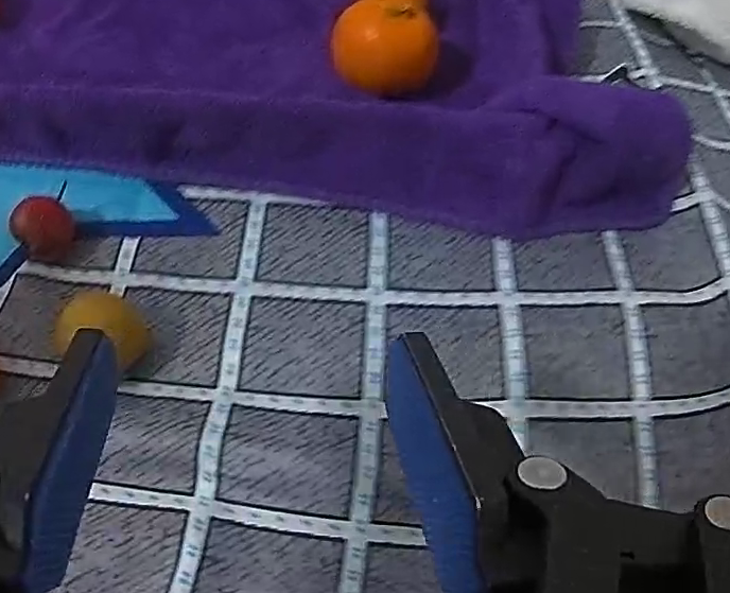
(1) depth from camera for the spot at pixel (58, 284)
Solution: Approx. 20.7 cm.
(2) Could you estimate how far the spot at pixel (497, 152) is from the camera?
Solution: Approx. 21.0 cm.
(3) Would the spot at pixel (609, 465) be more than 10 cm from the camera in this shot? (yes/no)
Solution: Yes.
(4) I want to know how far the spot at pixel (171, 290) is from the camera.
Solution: Approx. 20.8 cm.
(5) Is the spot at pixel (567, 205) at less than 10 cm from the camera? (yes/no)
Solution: No.
